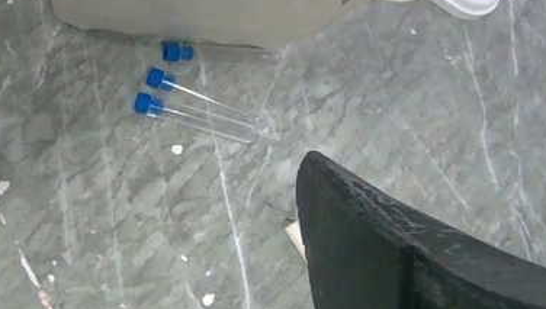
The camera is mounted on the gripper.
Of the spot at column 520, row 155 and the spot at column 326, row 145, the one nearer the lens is the spot at column 326, row 145.
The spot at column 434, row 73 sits 20 in from the camera.
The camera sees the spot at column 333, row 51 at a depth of 19 in.
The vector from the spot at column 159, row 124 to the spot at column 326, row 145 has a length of 5 in.
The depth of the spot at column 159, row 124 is 16 in.
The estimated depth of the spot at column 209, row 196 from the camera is 16 in.
